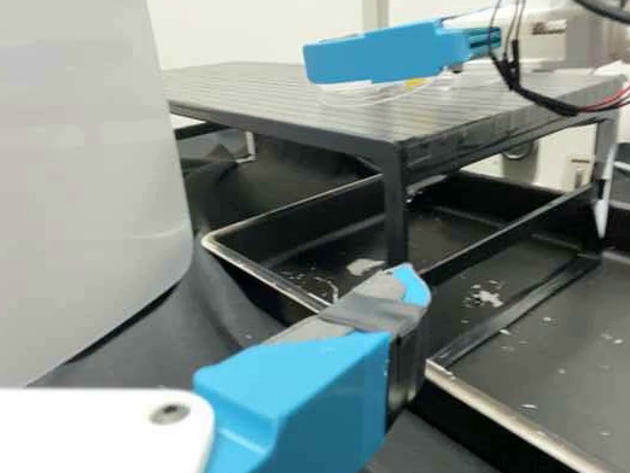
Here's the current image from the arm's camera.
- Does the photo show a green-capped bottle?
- no
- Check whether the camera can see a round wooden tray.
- no
